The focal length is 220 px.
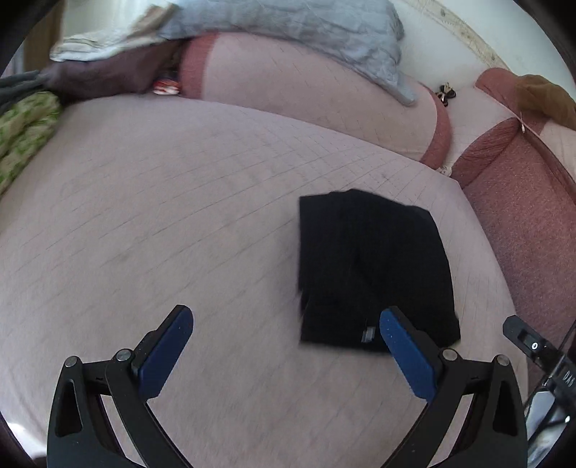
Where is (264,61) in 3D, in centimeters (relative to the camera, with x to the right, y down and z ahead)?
(-5.2, -42.0, 39.1)

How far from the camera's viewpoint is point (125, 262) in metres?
0.178

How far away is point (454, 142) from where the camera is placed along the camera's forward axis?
51.1 centimetres

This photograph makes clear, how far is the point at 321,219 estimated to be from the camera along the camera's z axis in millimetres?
220

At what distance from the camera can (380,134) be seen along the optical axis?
0.498 m

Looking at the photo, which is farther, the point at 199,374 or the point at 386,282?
the point at 386,282

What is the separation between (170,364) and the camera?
0.244 feet

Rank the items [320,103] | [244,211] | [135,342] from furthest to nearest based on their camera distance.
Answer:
[320,103] > [244,211] > [135,342]

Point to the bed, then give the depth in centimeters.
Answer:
[180,216], 22.9 centimeters

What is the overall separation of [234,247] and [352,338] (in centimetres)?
14.6

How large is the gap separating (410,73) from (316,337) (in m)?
0.910

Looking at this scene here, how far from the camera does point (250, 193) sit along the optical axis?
0.903 ft

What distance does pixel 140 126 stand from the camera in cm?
31.0

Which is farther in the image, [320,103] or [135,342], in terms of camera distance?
[320,103]

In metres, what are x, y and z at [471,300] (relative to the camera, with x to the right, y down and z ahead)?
(0.316, 0.102, 0.270)

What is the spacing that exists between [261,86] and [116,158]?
0.361m

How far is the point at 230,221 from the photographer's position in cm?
24.3

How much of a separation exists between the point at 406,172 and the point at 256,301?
451 mm
